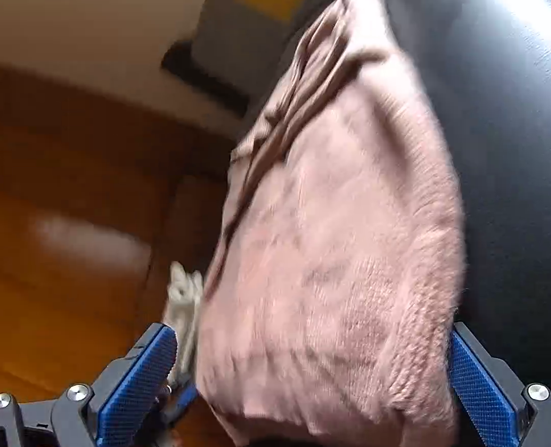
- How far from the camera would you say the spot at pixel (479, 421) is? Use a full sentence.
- The camera depth at the spot at pixel (479, 421) is 7 cm.
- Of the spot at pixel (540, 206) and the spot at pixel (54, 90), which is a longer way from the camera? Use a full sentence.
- Comparing the spot at pixel (540, 206) with the spot at pixel (54, 90), the object at greater depth is the spot at pixel (54, 90).
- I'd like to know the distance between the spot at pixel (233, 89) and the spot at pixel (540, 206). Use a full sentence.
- The distance of the spot at pixel (233, 89) from the spot at pixel (540, 206) is about 134 cm.
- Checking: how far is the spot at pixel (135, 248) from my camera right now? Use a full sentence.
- The camera sees the spot at pixel (135, 248) at a depth of 129 cm.
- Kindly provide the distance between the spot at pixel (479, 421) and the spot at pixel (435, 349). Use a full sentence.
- The 3D distance between the spot at pixel (479, 421) and the spot at pixel (435, 349) comes to 4 cm.
